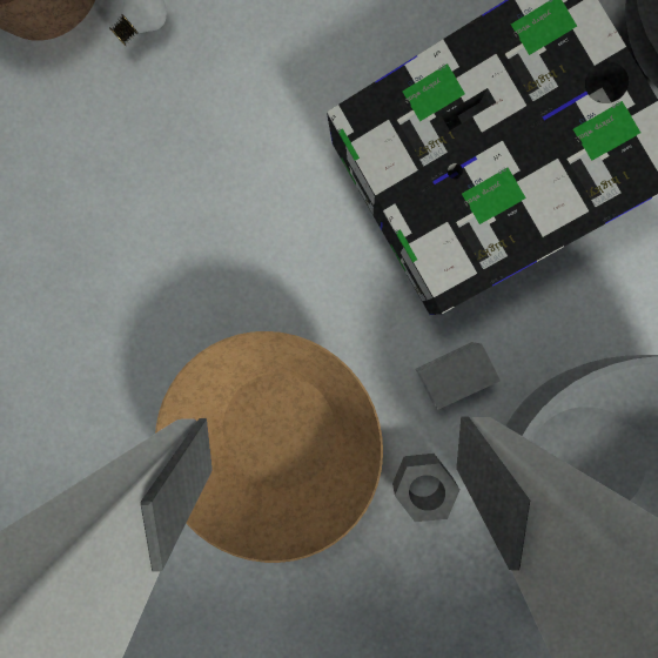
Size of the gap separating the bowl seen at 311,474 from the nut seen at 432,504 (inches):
1.1
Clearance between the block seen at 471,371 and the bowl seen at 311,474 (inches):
1.6
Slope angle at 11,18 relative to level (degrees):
79
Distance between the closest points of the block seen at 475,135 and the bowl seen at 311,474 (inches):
2.6
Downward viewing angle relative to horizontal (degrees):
85
